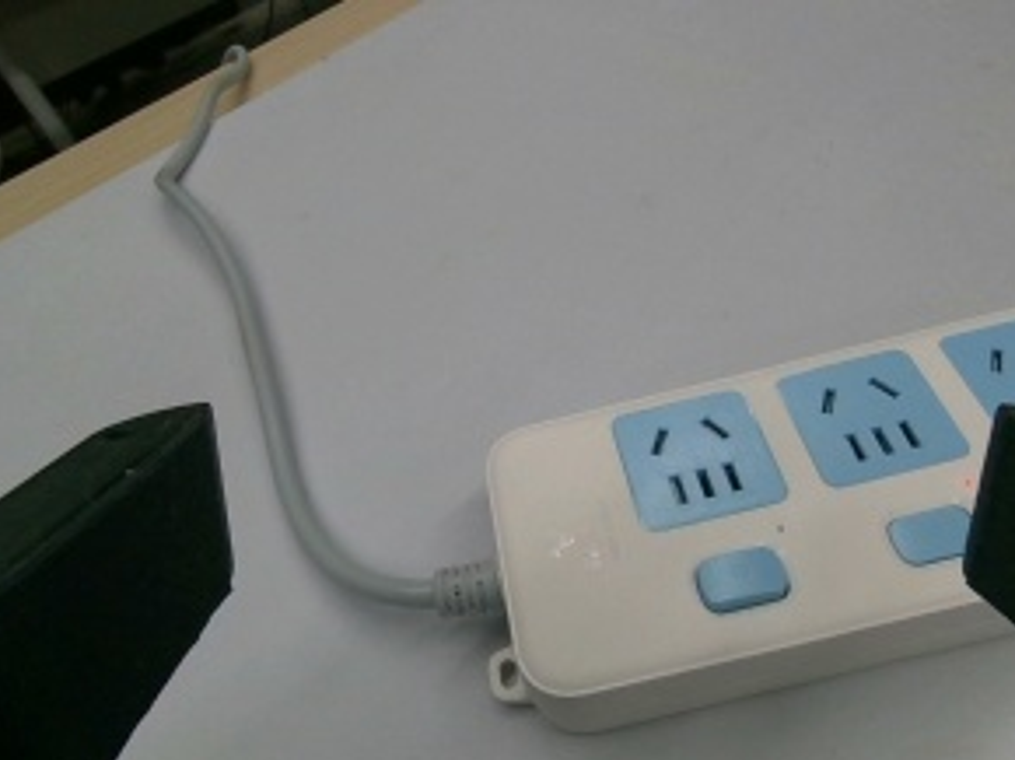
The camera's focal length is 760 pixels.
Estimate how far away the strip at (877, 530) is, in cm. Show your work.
Physical span ≈ 7.2 cm
Edges: (835, 354), (907, 654)
Span in the image = √((907 - 835)² + (654 - 354)²) = 309 px
Distance from the camera = focal length × physical span / span in the image = 760 × 7.2 / 309 = 17.7 cm
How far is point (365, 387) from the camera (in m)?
0.25
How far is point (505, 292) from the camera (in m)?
0.27
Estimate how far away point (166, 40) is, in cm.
171.1
